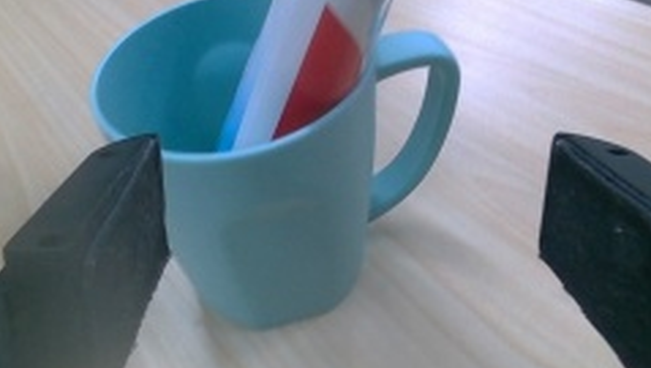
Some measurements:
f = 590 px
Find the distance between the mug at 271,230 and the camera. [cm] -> Its depth is about 18 cm.
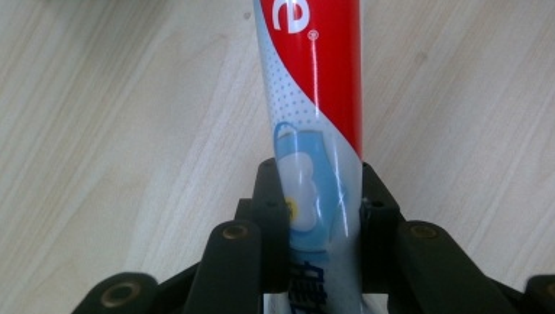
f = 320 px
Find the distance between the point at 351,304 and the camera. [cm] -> Its depth is about 7 cm.
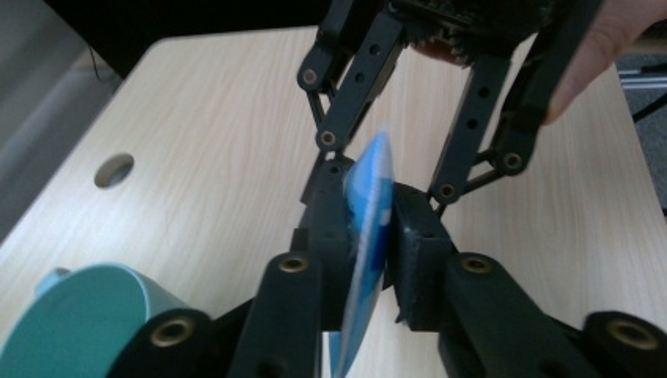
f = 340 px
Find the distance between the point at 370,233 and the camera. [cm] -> Its depth is about 8 cm.
